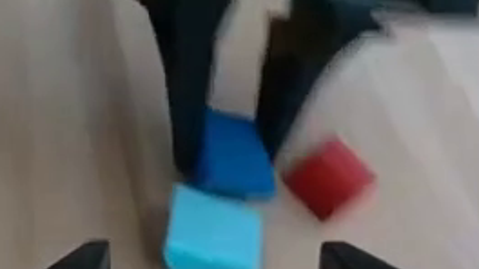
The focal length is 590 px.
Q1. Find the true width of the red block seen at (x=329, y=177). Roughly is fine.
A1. 3 cm

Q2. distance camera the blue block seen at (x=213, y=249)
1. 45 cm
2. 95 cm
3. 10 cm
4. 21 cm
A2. 4.

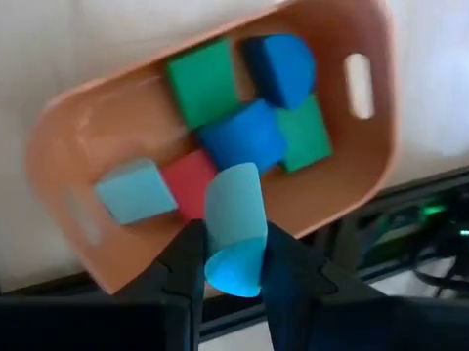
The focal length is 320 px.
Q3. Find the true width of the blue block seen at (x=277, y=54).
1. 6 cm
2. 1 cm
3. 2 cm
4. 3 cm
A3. 4.

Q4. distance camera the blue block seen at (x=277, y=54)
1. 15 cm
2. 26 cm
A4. 1.

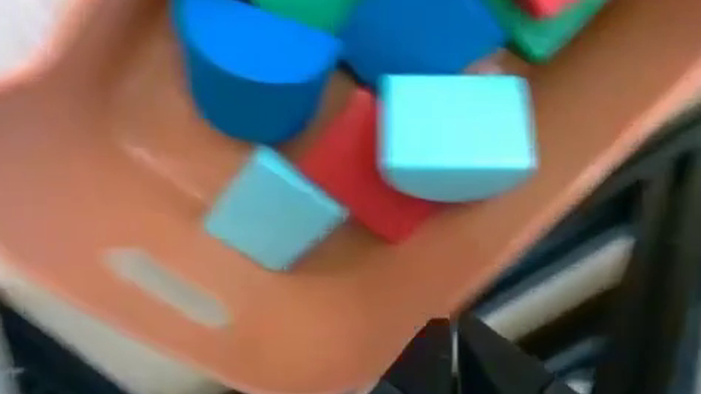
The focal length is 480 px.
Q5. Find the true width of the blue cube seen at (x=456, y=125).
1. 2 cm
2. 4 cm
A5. 2.

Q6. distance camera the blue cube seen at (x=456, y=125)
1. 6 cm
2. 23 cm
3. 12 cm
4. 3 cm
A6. 3.

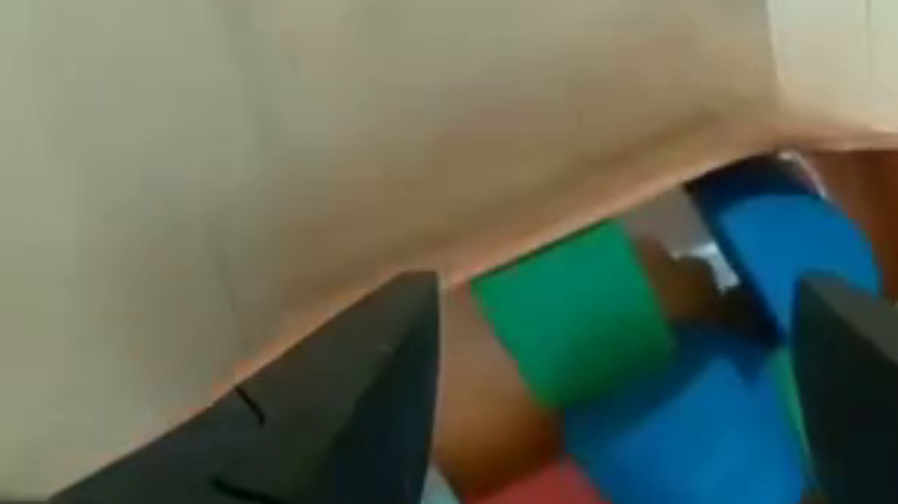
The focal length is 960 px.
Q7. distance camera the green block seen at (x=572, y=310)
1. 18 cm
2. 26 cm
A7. 1.

